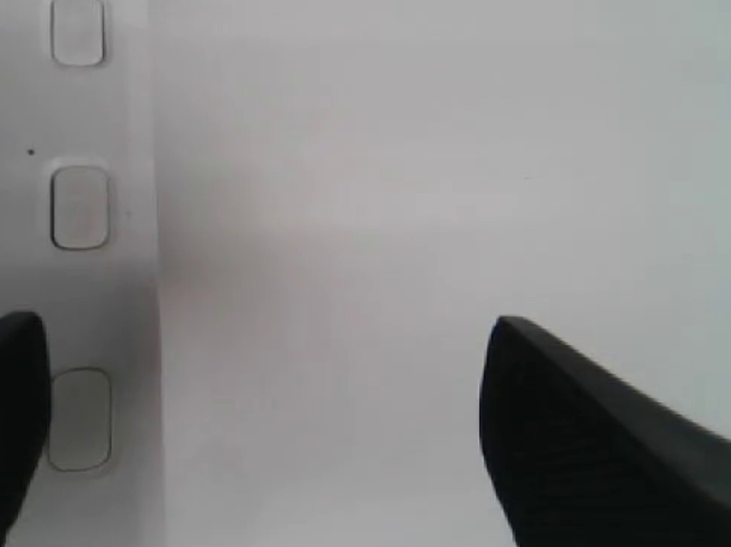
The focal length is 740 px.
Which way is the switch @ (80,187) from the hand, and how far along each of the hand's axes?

0.038 metres to the left, 0.021 metres up, 0.046 metres forward

